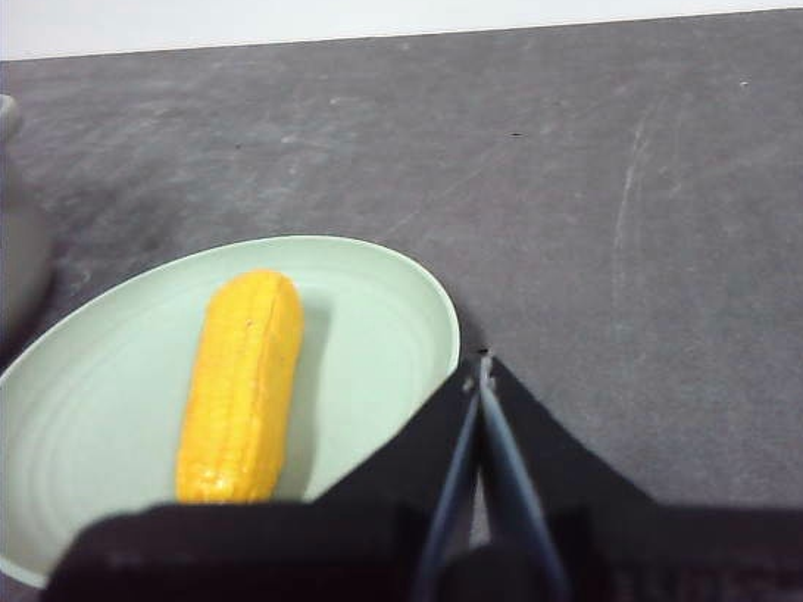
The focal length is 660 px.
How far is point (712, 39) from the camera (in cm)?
66.0
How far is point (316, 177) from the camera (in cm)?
48.3
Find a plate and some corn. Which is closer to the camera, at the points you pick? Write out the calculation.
Plate: pixel (91, 402), depth ≈ 30.0 cm
Corn: pixel (231, 448), depth ≈ 23.2 cm
Comparison: 23.2 < 30.0
Closer: corn
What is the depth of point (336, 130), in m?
0.552
